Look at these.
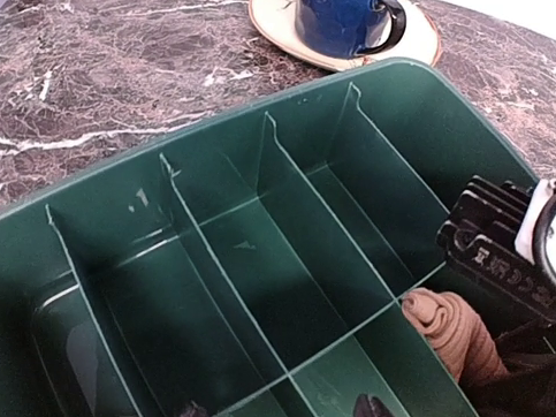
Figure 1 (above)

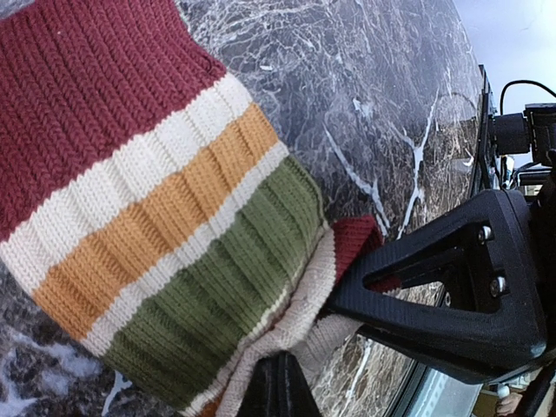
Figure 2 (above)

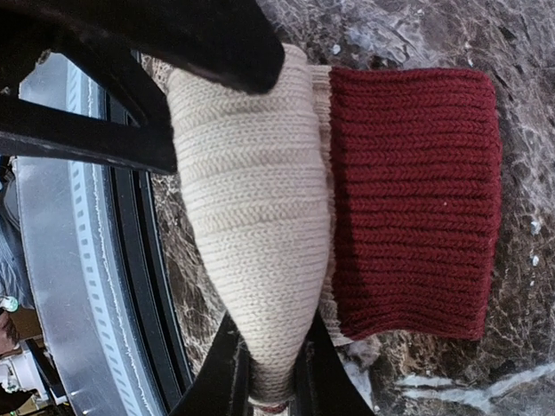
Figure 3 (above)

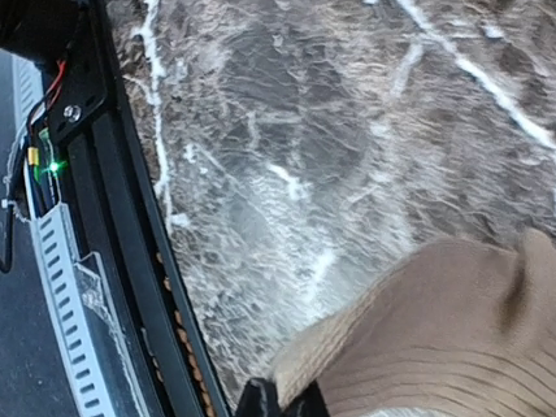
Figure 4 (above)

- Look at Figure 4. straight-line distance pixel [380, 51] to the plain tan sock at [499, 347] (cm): 16.1
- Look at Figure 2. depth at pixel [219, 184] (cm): 7.8
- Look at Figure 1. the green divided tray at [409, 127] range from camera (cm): 26.1
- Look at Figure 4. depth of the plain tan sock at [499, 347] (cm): 17.0
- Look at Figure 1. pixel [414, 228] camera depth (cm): 23.5
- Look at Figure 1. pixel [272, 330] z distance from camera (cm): 22.6
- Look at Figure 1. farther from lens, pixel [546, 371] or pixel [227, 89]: pixel [227, 89]
